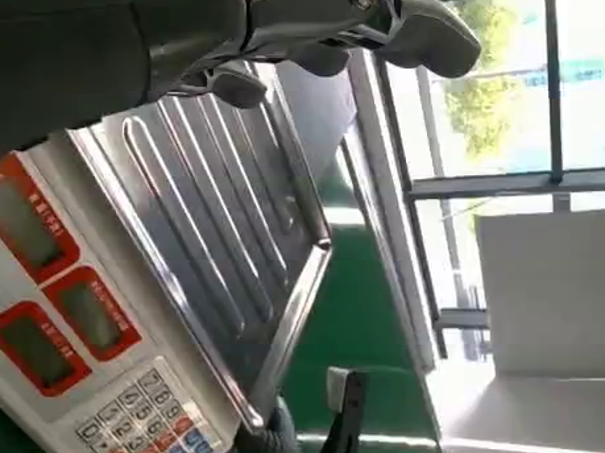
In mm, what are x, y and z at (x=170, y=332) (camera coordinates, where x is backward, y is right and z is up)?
(-437, -99, -80)

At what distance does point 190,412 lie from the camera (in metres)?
0.469

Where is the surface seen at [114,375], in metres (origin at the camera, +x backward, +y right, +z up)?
(-0.412, -0.133, -0.106)

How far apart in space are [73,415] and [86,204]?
149 millimetres

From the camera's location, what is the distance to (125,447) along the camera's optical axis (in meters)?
0.435

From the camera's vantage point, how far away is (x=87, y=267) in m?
0.379

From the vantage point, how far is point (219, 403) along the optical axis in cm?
49.2

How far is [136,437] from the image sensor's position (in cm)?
44.0

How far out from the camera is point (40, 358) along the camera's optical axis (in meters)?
0.375

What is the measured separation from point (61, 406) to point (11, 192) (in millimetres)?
151

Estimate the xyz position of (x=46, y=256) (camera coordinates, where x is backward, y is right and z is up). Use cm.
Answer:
(-36.0, -15.7, -1.8)

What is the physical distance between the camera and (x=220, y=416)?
0.495 m

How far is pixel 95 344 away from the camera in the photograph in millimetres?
396

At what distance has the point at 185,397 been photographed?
46.2cm

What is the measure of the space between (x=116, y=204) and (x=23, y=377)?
0.124 meters
